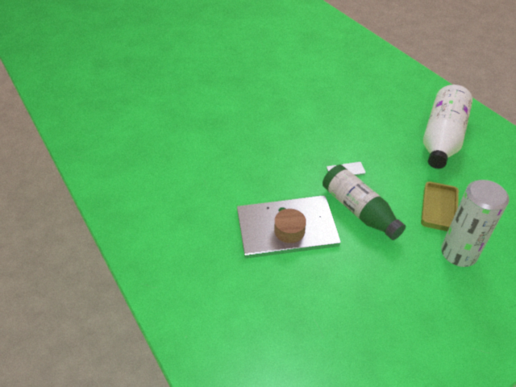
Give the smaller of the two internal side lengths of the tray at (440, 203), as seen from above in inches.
1.8 in.
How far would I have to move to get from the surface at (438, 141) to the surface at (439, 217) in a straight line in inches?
5.3 in.
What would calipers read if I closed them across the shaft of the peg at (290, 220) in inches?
1.9 in.
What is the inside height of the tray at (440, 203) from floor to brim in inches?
0.3 in.
